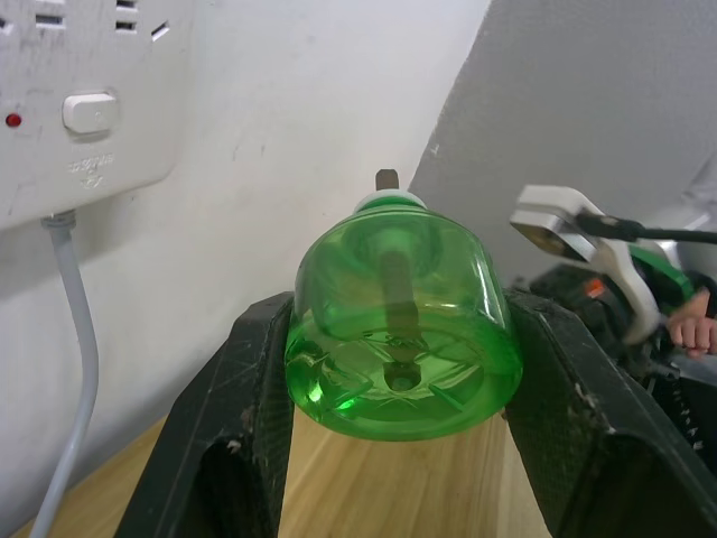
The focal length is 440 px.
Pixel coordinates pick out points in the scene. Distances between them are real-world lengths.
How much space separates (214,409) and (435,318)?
3.6cm

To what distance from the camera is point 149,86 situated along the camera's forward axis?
6.24 inches

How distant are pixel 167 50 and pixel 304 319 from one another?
0.13m

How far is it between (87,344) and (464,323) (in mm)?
194

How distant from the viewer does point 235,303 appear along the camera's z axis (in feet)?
1.21

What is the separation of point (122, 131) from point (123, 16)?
37 millimetres

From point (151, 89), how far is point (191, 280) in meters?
0.16

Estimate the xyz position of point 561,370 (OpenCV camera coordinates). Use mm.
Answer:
(31, 16, 65)

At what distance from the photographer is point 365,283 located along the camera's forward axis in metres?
0.08

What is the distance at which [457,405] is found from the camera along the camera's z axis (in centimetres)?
8.4

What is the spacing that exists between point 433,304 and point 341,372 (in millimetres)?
22

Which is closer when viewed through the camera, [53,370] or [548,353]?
[548,353]

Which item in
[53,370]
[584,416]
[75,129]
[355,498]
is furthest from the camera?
[355,498]

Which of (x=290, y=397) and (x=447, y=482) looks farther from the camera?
(x=447, y=482)

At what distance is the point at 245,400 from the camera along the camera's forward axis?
0.06 metres

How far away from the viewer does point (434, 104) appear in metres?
0.61

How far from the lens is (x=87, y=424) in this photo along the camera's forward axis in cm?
22.0

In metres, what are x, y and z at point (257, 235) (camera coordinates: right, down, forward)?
(-0.076, -0.022, 0.347)

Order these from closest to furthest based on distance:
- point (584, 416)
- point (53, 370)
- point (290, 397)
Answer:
point (584, 416) → point (290, 397) → point (53, 370)

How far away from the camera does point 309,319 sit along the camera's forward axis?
7.8 cm

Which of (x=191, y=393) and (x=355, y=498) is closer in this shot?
(x=191, y=393)

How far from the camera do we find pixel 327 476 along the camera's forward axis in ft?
1.09

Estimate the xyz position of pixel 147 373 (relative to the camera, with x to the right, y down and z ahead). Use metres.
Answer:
(-0.141, 0.075, 0.302)
